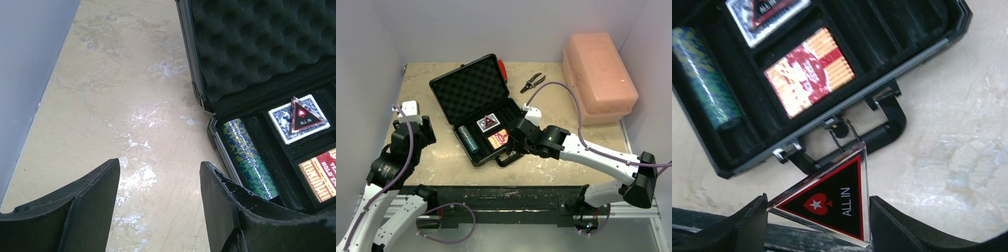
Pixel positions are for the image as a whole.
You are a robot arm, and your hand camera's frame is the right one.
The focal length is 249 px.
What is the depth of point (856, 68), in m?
0.27
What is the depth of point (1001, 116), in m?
0.26
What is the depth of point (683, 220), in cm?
40.0
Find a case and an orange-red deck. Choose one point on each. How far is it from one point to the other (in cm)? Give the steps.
Case: pixel (897, 23), depth ≈ 26.8 cm
Orange-red deck: pixel (808, 71), depth ≈ 28.3 cm
Offset across the image ≈ 10.9 cm
Depth offset = 28.3 - 26.8 = 1.5 cm
Straight-line distance = sqrt(offset across the image^2 + depth offset^2) = sqrt(10.9^2 + 1.5^2) = 11.0 cm
